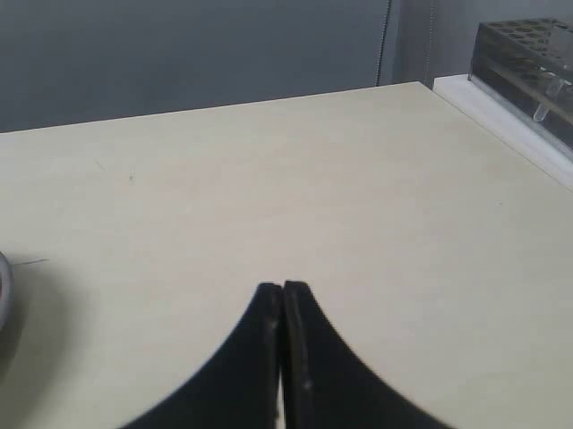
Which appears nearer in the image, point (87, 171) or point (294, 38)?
point (87, 171)

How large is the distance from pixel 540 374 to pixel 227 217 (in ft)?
0.935

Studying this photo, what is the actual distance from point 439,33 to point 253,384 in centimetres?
95.3

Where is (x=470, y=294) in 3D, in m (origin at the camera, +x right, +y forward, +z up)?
(0.145, 0.348, -0.077)

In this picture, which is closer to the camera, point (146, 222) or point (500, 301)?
point (500, 301)

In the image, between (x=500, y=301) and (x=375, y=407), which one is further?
(x=500, y=301)

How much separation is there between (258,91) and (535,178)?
21.94 inches

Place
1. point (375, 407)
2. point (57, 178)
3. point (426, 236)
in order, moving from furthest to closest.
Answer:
1. point (57, 178)
2. point (426, 236)
3. point (375, 407)

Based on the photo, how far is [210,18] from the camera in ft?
2.587

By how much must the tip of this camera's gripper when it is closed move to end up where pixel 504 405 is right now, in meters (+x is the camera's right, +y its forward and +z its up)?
(0.136, 0.154, -0.097)

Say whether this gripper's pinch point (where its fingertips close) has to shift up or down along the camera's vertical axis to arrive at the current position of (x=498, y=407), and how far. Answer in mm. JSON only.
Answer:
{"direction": "down", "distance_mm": 98}

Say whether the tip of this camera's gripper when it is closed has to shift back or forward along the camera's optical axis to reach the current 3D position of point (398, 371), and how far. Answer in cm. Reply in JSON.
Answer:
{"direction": "forward", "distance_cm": 17.5}

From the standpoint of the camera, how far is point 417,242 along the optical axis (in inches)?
15.67

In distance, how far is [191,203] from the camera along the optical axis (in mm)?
462

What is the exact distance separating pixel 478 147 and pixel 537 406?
332 mm

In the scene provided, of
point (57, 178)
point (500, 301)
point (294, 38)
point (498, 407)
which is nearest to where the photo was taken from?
point (498, 407)

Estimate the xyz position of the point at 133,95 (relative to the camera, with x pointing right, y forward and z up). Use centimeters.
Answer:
(-27.7, 81.4, 18.5)

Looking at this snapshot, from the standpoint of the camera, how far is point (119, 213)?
0.453m

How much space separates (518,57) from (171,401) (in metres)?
0.625

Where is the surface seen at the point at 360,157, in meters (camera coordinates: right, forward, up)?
(0.090, 0.525, 0.046)

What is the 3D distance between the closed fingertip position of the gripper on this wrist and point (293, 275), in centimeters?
25.3

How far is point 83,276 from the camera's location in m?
0.379

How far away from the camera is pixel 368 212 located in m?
0.437

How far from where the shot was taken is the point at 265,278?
1.212 ft

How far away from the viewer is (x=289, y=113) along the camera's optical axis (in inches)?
25.10

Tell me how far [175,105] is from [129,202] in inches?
16.71

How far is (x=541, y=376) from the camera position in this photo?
288 mm
